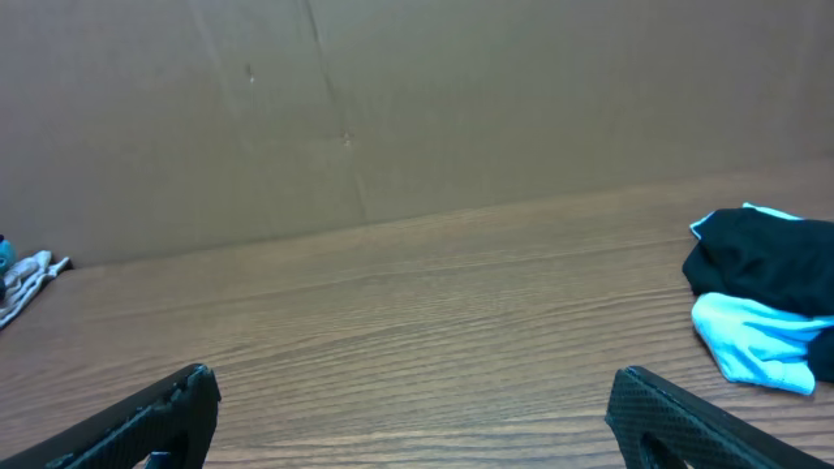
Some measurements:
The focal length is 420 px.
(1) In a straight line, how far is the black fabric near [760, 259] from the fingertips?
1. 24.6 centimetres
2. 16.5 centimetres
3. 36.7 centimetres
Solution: 3.
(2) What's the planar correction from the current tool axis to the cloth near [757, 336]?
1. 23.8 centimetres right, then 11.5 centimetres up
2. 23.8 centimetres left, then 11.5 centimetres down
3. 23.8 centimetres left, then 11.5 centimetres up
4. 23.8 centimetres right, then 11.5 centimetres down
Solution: 4.
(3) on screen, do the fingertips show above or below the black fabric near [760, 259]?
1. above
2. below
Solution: 2.
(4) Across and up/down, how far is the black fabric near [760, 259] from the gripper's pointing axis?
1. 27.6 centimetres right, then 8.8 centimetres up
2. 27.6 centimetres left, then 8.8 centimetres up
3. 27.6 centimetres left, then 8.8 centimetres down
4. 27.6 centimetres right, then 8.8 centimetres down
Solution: 4.
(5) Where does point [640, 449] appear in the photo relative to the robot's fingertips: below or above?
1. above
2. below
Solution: 2.
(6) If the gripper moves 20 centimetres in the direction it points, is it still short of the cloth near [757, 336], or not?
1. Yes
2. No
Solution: 2.
